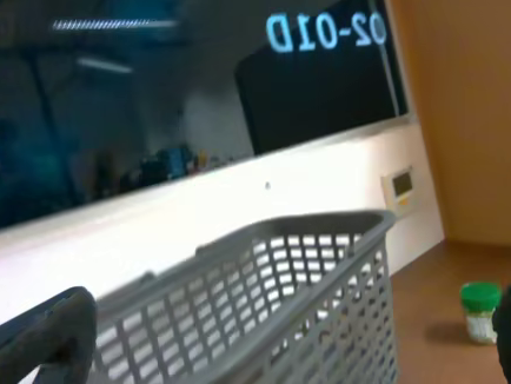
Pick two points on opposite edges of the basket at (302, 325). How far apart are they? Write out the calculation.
Actual span ≈ 37.9 cm
Edge pixels: (105, 297), (391, 297)
Span in pixels = 391 − 105 = 286 px
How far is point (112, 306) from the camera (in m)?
0.486
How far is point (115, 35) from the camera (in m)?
0.640
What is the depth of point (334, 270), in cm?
41.5
